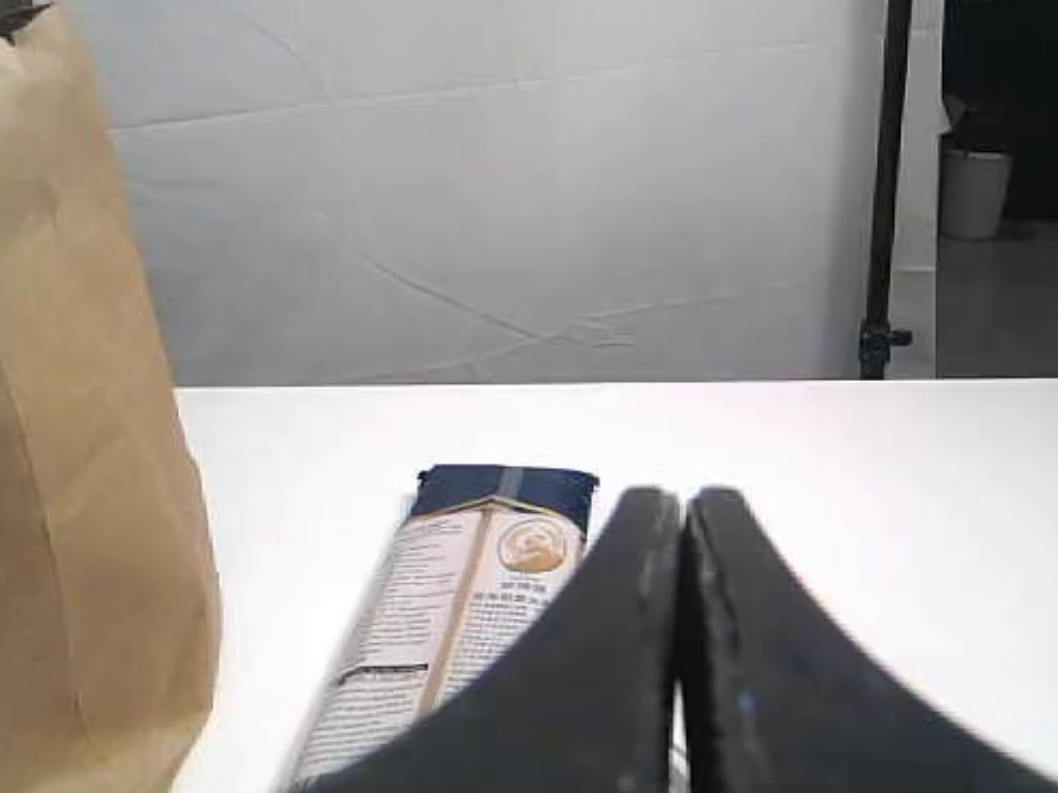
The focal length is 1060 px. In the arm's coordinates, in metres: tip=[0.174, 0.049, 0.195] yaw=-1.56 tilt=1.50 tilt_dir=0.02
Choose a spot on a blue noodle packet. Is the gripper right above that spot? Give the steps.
Blue noodle packet: at (446, 602)
Spot straight below the gripper: below the image
Offset right in the image ≈ -0.101 m
Offset up in the image ≈ 0.289 m
Image right, in the arm's axes = (cos(yaw), sin(yaw)) = (cos(-1.56), sin(-1.56)) = (0.011, -1.000)
Image up, in the arm's axes = (-sin(yaw), cos(yaw)) = (1.000, 0.011)
Move = offset right · image right + offset up · image up = -0.101 · (0.011, -1.000) + 0.289 · (1.000, 0.011) = (0.288, 0.104) m
New position = tip + move = (0.174, 0.049) + (0.288, 0.104) = (0.462, 0.153) m
Length of the move = √(0.288² + 0.104²) = 0.306 m
Lined up (within 0.02 m)? 0.306 ≥ 0.02, so no
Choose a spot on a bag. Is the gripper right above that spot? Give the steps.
Bag: at (78, 433)
Spot straight below the gripper: below the image
Offset right in the image ≈ -0.184 m
Offset up in the image ≈ 0.194 m
Image right, in the arm's axes = (cos(yaw), sin(yaw)) = (cos(-1.56), sin(-1.56)) = (0.011, -1.000)
Image up, in the arm's axes = (-sin(yaw), cos(yaw)) = (1.000, 0.011)
Move = offset right · image right + offset up · image up = -0.184 · (0.011, -1.000) + 0.194 · (1.000, 0.011) = (0.192, 0.186) m
New position = tip + move = (0.174, 0.049) + (0.192, 0.186) = (0.366, 0.235) m
Length of the move = √(0.192² + 0.186²) = 0.267 m
Lined up (within 0.02 m)? 0.267 ≥ 0.02, so no
